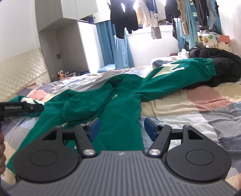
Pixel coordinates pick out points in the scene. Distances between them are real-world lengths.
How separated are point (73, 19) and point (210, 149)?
5.512ft

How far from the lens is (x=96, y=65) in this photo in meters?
1.88

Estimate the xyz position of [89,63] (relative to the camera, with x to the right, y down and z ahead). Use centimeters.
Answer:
(-50.0, -44.6, 161.5)

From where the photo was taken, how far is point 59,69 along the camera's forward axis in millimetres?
1519

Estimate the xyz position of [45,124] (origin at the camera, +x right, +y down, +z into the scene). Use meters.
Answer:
(-0.363, 0.145, 0.417)

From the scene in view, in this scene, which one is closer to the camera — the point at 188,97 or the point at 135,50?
the point at 188,97

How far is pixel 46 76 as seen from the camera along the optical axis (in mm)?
1200

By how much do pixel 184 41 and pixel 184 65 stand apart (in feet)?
6.02

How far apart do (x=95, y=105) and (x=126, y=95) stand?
5.88 inches

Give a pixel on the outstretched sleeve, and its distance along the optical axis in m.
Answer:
(173,75), 0.476 m

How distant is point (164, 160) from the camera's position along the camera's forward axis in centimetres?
5.1

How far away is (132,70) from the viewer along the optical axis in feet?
2.96

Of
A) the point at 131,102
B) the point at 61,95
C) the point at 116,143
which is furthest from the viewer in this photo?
the point at 61,95

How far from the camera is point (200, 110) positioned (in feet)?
1.11

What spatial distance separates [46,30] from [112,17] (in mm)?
1079

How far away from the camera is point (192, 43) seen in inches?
46.12

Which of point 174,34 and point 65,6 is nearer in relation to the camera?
point 65,6

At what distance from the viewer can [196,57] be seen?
64.1 centimetres
